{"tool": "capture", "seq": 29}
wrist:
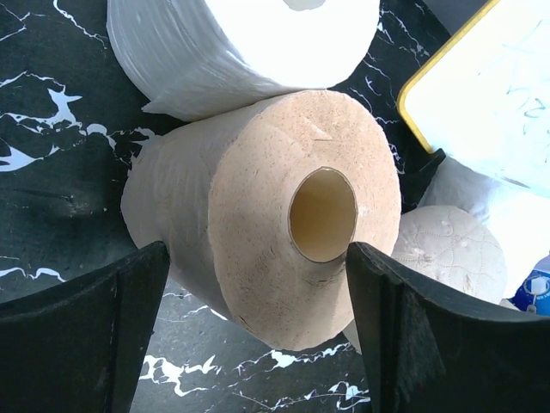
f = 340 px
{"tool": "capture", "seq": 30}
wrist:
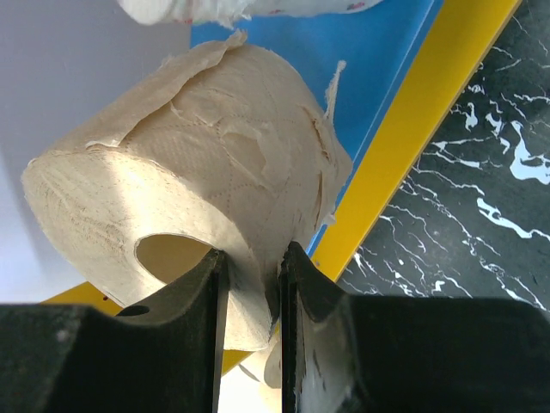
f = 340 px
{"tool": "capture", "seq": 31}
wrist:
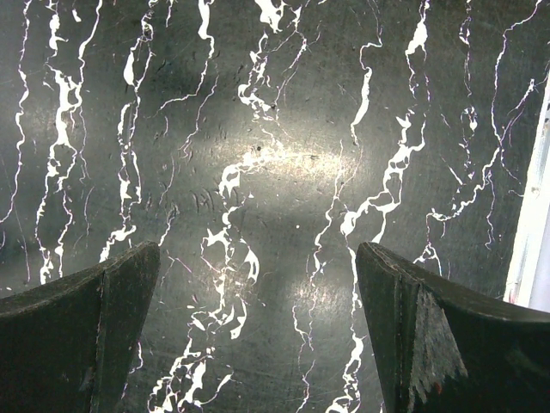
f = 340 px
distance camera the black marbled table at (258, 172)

~28.5 centimetres

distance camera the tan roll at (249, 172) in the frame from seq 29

~12.1 centimetres

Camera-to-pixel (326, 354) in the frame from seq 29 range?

~30.9 centimetres

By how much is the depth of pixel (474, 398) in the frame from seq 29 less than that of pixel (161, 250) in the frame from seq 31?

22.7 centimetres

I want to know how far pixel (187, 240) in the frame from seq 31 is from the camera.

~28.9 centimetres

